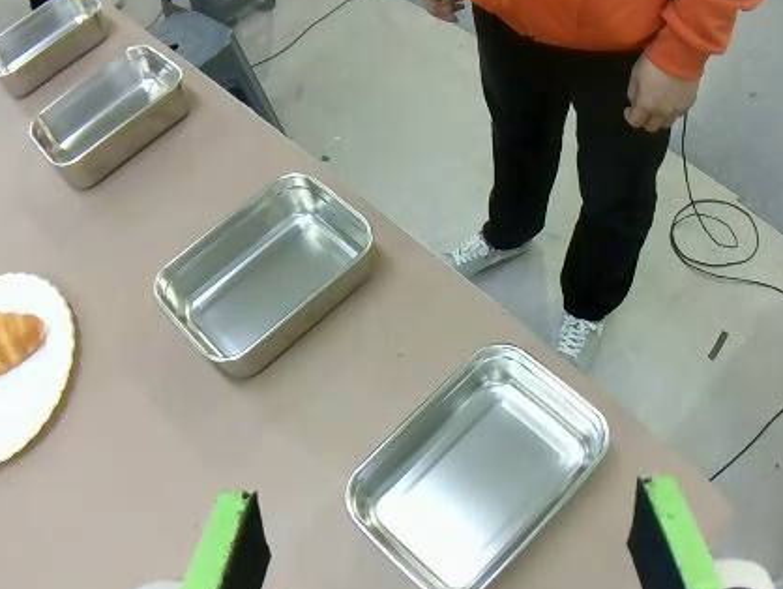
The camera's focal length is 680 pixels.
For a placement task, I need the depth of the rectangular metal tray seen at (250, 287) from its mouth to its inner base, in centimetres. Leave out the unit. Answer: 5.0
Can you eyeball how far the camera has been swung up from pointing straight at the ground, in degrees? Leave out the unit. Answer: 31
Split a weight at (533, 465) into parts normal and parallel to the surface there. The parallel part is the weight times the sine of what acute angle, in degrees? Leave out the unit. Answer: 1
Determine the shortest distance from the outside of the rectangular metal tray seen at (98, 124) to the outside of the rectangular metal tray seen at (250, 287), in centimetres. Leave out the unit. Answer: 19.1
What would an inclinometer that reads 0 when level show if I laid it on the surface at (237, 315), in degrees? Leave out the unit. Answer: 2
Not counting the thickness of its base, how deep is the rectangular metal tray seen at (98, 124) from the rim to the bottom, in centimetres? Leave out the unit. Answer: 4.7
